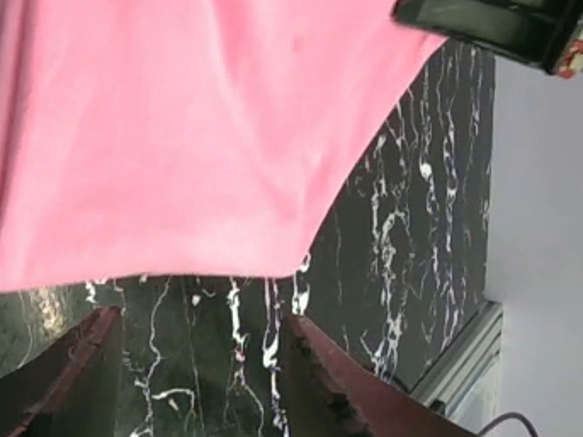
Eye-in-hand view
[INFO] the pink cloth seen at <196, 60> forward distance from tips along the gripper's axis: 17 cm
